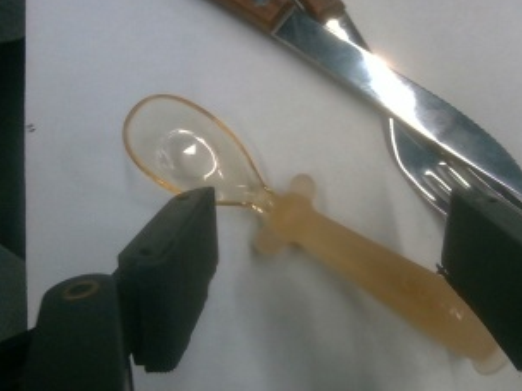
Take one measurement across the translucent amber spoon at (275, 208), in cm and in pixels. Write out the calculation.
Physical size ~ 14.9 cm
Endpoints: (130, 112), (503, 360)
Size in the image = sqrt((503 - 130)**2 + (360 - 112)**2) = 448 px
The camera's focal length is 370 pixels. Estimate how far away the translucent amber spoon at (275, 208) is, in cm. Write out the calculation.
Depth = focal length * physical size / size in the image = 370 * 14.9 / 448 = 12.3 cm
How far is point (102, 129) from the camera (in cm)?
12.6
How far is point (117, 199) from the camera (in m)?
0.12
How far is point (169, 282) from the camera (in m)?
0.07
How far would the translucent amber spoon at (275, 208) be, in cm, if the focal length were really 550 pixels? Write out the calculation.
Depth = focal length * physical size / size in the image = 550 * 14.9 / 448 = 18.3 cm
